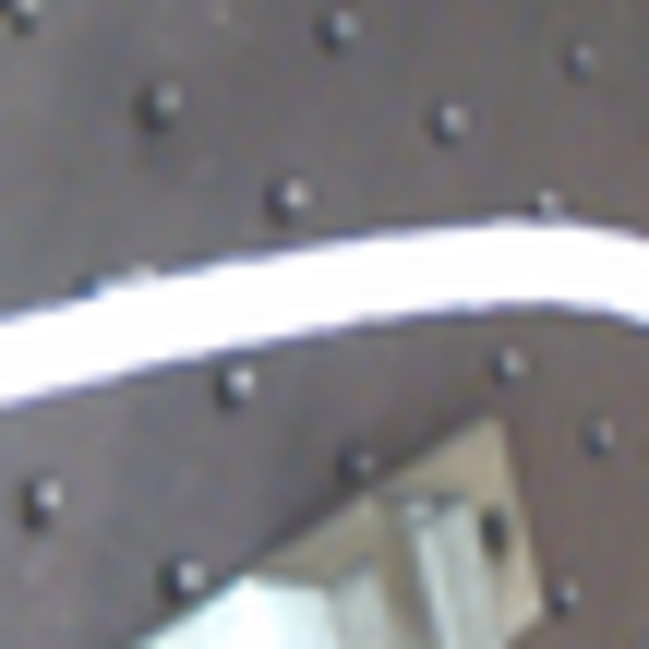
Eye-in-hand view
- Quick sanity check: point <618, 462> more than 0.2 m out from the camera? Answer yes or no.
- Yes
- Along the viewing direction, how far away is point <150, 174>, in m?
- 0.198 m
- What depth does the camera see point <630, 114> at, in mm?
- 253 mm
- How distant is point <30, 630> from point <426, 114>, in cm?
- 9.7 cm
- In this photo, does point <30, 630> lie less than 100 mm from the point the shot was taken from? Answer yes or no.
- No
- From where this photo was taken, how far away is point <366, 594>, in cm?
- 17.9 cm
